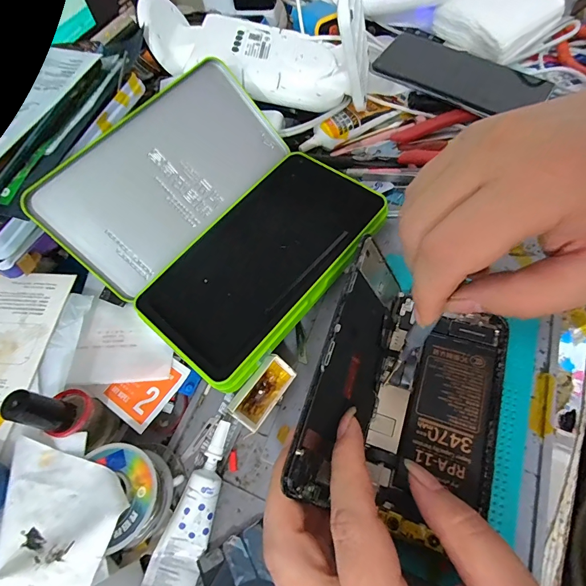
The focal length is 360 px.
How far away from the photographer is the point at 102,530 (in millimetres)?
184

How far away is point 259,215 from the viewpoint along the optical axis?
0.971 feet

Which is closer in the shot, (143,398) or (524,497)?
(524,497)

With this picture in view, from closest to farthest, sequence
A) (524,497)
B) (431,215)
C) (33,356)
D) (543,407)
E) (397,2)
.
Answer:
(431,215) < (524,497) < (543,407) < (33,356) < (397,2)

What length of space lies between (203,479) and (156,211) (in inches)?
7.79

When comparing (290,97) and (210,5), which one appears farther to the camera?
(210,5)

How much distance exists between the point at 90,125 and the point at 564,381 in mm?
388

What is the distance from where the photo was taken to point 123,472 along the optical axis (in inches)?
8.07

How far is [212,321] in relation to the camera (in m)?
0.255

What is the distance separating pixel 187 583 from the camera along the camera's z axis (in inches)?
7.92

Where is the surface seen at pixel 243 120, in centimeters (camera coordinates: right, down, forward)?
(-4.3, -15.0, 31.2)

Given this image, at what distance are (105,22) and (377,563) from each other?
505 millimetres

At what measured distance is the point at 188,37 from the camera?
1.131 ft

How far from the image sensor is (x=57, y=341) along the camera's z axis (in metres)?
0.253

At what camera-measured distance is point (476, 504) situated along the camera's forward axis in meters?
0.194

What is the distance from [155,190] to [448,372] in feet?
0.830

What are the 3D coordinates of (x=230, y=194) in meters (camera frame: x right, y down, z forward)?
(-0.054, -0.085, 0.309)

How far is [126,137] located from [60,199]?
68 mm

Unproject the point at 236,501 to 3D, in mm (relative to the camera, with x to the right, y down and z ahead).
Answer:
(-35, 129, 222)

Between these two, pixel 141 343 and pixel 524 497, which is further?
pixel 141 343

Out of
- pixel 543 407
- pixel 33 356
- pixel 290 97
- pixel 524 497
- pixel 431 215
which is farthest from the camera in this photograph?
pixel 290 97

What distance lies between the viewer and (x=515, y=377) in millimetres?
230

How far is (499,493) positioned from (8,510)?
268mm
